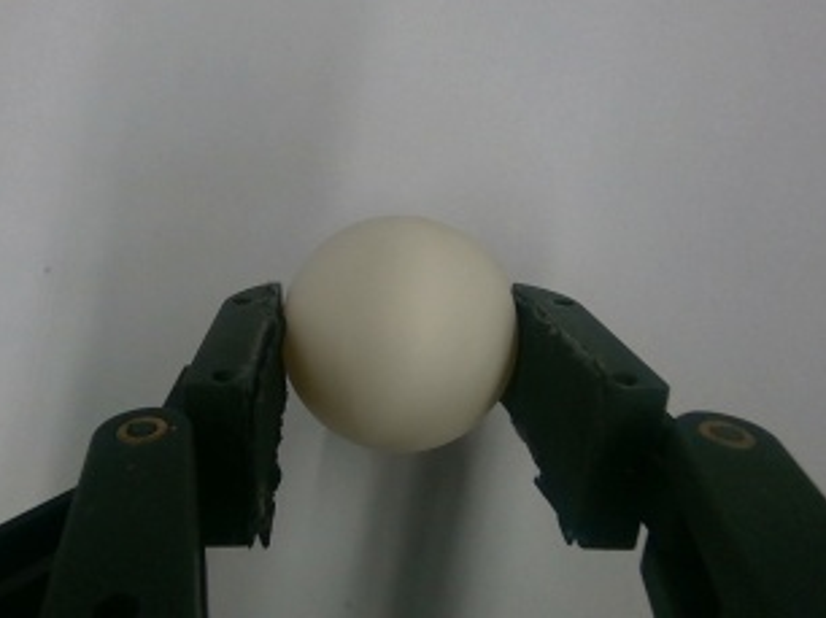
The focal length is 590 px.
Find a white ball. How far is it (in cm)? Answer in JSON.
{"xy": [398, 300], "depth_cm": 7.8}
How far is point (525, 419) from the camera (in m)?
0.09
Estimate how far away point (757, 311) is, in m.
0.13
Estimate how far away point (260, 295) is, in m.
0.10
